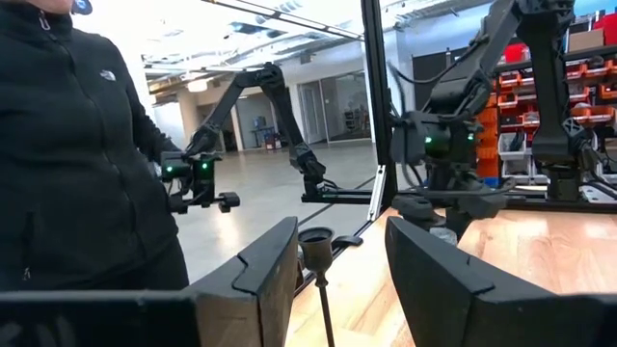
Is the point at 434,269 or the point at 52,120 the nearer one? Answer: It's the point at 434,269.
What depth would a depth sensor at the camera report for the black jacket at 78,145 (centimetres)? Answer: I'd say 45.5 cm.
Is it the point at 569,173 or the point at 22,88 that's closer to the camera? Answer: The point at 22,88 is nearer the lens.
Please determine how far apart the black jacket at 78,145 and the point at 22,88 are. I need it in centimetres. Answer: Just about 9.3 cm.
